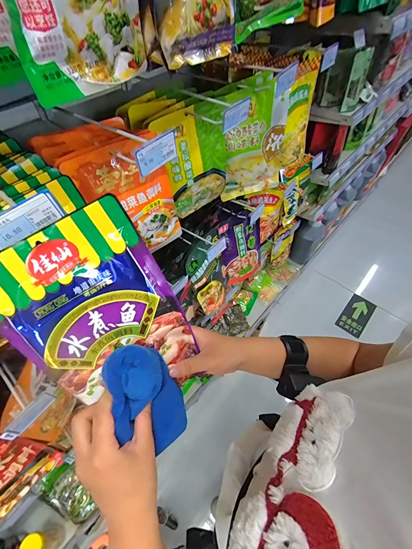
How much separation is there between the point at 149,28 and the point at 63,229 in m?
0.332

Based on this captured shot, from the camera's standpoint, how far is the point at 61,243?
0.913 feet

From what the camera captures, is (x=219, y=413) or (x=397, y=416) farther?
(x=219, y=413)

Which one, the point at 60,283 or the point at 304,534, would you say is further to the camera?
the point at 60,283

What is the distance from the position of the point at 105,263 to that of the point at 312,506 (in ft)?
0.942

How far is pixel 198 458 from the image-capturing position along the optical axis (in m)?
1.224

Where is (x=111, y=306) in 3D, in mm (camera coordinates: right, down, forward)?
(-108, 37, 298)

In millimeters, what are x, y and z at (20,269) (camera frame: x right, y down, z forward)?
(-195, -5, 274)

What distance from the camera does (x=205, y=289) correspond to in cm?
86.5

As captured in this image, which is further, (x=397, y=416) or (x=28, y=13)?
(x=28, y=13)

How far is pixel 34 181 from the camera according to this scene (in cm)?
40.5

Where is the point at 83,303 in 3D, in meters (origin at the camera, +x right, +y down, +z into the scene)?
(-0.137, 0.033, 0.291)

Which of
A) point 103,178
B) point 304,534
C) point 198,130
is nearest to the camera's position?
point 304,534

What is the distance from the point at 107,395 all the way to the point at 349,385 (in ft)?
0.805

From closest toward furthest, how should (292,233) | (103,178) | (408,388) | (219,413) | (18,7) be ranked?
(408,388) < (18,7) < (103,178) < (219,413) < (292,233)

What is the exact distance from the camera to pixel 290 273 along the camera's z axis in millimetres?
1589

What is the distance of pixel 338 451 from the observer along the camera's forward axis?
21.7 centimetres

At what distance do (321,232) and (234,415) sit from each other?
111.2cm

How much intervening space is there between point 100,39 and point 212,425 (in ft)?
4.647

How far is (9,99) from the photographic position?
501 mm

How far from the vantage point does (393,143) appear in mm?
2051

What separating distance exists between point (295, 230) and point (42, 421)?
131.9 cm

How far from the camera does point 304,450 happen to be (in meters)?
0.228
